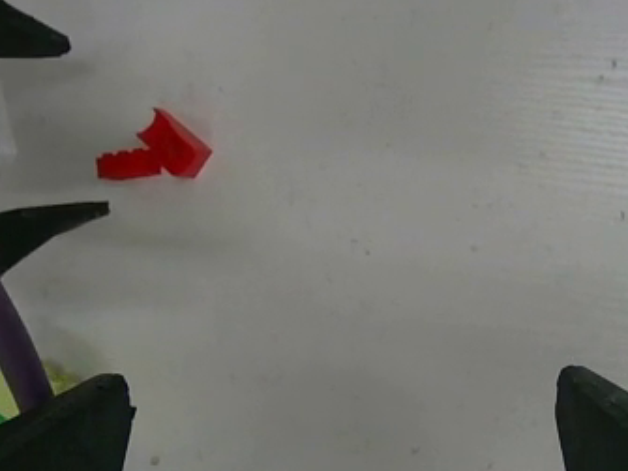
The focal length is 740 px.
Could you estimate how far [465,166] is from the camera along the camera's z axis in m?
0.304

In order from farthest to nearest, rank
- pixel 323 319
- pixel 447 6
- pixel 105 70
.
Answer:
pixel 105 70 → pixel 323 319 → pixel 447 6

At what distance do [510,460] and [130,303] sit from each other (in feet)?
0.622

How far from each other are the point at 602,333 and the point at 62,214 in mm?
215

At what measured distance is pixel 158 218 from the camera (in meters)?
0.352

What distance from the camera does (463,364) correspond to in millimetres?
306

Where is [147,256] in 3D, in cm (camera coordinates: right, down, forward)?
(-7.8, 1.0, 35.5)

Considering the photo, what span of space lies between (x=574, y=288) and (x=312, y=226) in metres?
0.114

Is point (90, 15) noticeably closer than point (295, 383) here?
No

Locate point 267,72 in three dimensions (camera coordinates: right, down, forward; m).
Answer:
(-0.020, -0.071, 0.333)

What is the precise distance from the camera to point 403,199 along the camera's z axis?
0.313 m

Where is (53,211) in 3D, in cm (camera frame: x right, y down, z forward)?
(-9.6, -0.9, 28.3)

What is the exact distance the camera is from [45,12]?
1.213 feet

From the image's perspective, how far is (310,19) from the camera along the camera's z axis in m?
0.326

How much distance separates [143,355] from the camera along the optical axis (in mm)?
357

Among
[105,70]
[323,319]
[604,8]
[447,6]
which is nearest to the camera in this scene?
[604,8]

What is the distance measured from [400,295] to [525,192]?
68 mm

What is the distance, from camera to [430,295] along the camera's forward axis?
310mm

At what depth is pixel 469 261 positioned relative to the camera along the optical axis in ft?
0.999

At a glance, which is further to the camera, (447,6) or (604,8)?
(447,6)

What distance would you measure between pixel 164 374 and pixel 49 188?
107mm

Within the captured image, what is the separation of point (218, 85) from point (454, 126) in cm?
10.8

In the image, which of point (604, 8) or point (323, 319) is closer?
point (604, 8)
